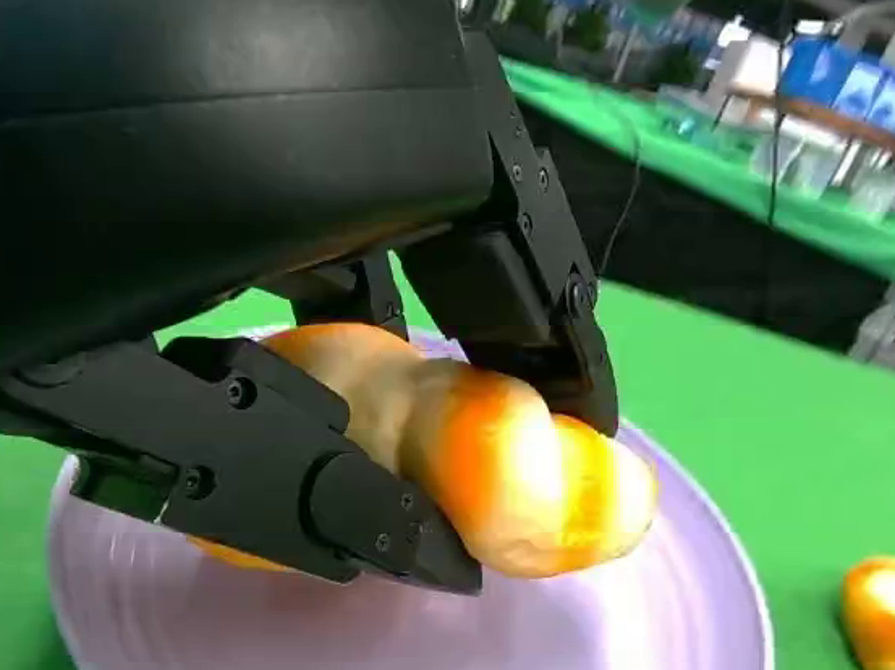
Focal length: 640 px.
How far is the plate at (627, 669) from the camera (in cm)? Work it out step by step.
Actual size ~ 18.1 cm
Edges: (52, 593), (763, 593)
Size in pixels = 763 - 52 = 711 px
Depth = focal length * actual size / size in pixels = 640 * 18.1 / 711 = 16.3 cm
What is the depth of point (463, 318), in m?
0.13
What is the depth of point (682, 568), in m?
0.21
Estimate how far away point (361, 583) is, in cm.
17.7
